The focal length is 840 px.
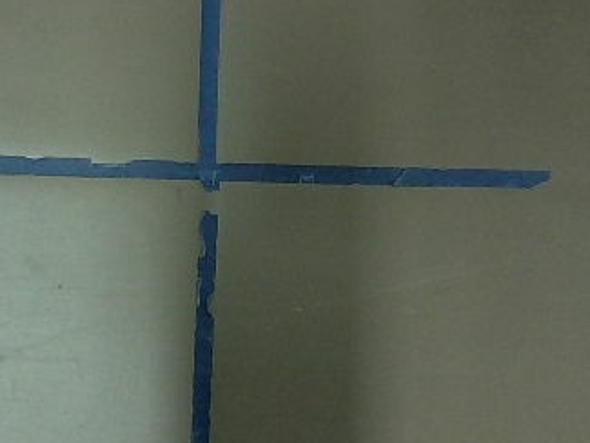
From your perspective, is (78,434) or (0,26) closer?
(0,26)

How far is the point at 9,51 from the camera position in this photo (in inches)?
16.68

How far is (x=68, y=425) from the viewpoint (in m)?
0.452

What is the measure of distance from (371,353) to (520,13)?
0.199m

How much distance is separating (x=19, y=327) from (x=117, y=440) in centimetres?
8.2

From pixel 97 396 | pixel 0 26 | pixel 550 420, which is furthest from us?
pixel 550 420

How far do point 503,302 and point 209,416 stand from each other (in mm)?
173

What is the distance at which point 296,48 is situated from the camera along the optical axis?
447mm

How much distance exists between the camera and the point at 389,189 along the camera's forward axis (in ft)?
1.521

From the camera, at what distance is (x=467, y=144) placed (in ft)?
1.533

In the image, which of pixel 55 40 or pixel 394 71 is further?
pixel 394 71

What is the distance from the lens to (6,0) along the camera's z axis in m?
0.420

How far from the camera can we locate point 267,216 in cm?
45.5

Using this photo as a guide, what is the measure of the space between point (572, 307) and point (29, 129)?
311 mm

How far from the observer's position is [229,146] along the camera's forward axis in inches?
17.62

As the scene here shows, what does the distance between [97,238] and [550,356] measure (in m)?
0.258

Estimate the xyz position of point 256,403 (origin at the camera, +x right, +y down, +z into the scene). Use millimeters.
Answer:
(-21, 100, 467)

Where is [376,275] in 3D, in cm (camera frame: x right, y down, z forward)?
(4.4, 2.9, 46.8)

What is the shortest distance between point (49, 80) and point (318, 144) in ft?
0.481

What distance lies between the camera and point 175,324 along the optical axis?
454 millimetres

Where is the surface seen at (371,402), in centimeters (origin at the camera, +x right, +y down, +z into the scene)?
(4.1, 10.0, 47.6)

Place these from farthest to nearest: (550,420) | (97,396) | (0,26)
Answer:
(550,420) > (97,396) > (0,26)

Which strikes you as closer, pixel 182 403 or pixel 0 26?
pixel 0 26
